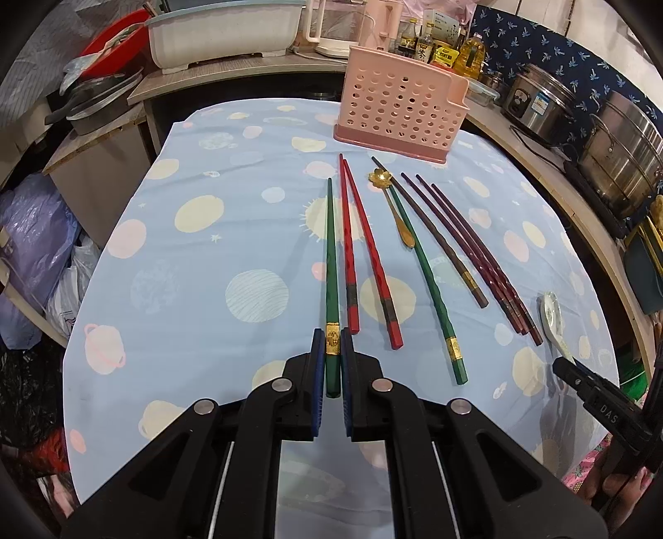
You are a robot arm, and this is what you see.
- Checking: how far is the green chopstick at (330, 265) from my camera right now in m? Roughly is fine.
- I'd say 0.21 m.
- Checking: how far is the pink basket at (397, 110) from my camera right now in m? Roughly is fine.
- I'd say 0.29 m.
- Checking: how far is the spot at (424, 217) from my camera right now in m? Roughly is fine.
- I'd say 0.26 m.
